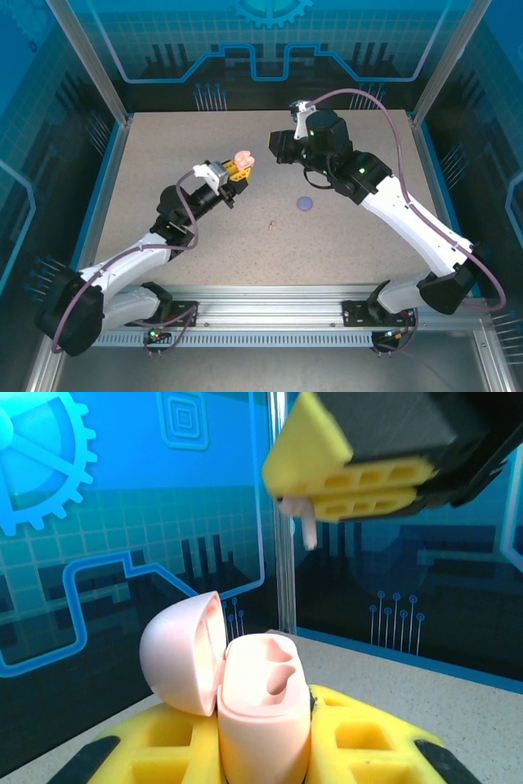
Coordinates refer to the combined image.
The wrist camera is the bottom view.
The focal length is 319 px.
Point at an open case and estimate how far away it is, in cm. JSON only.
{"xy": [261, 698], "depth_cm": 6.8}
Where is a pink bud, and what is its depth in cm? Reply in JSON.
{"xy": [306, 523], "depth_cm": 14.2}
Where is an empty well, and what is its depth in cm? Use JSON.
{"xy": [278, 676], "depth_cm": 7.5}
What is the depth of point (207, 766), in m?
0.056
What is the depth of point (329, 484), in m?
0.127
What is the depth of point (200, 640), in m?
0.069
